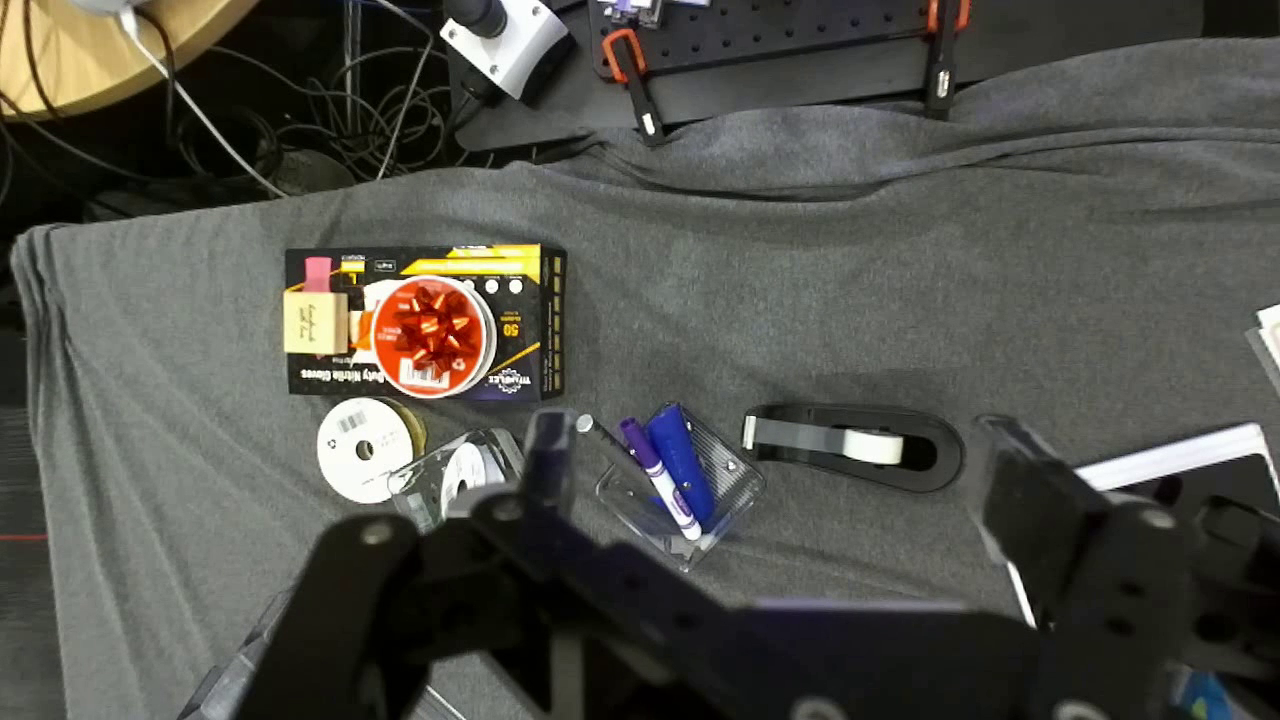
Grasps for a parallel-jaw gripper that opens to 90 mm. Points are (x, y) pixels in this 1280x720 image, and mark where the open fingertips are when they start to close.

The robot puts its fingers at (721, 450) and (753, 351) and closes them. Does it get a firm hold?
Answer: No

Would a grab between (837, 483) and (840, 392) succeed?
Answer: Yes

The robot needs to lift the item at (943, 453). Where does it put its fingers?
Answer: [[838, 483], [846, 391]]

